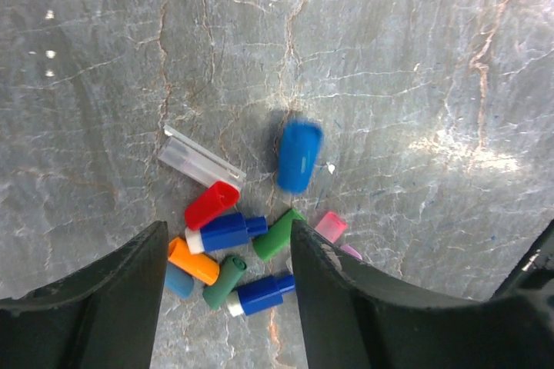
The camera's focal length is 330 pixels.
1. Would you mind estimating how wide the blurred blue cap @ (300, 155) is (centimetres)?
1.6 centimetres
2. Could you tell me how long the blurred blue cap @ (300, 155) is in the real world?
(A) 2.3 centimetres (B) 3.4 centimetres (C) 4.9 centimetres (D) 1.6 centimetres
(B) 3.4 centimetres
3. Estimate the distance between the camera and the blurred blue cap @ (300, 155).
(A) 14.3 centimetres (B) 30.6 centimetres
(A) 14.3 centimetres
